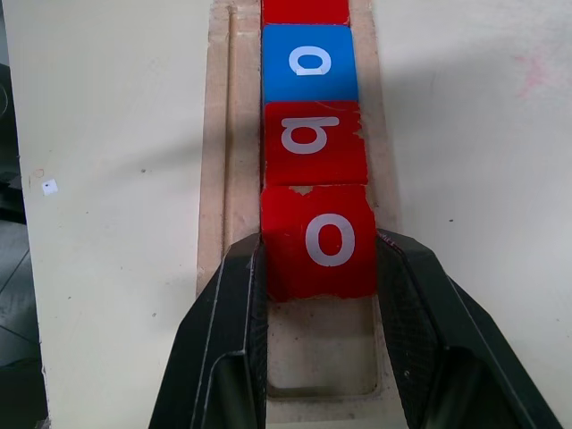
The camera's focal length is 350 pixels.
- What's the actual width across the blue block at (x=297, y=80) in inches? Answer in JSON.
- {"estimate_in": 1.2}
